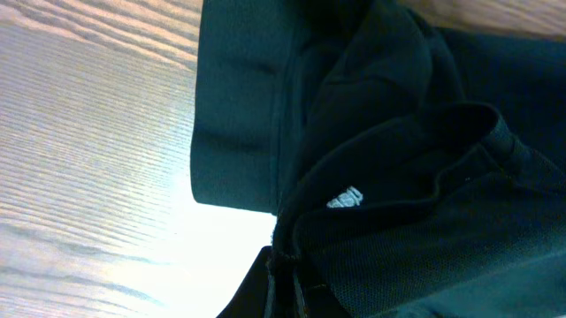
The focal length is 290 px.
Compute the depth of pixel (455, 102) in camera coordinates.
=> 21.0 centimetres
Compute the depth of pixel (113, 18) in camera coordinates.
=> 20.7 centimetres
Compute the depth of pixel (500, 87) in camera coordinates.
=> 21.6 centimetres
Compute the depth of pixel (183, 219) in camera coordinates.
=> 26.4 centimetres
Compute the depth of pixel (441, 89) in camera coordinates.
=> 21.0 centimetres
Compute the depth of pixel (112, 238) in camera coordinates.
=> 27.3 centimetres
